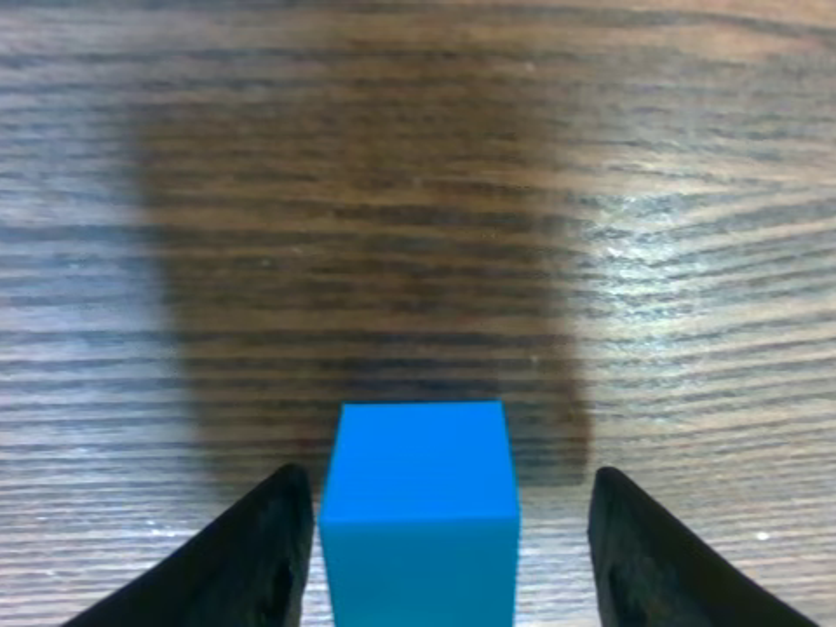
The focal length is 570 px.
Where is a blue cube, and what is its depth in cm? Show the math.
Location: (418, 504)
Edge pixels: (321, 514), (518, 514)
Apparent size = 518 - 321 = 197 px
Actual size ~ 2.5 cm
Distance = focal length * actual size / apparent size = 570 * 2.5 / 197 = 7.2 cm
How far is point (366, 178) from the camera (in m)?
0.078
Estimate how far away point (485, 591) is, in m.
0.076
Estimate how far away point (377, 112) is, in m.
0.074
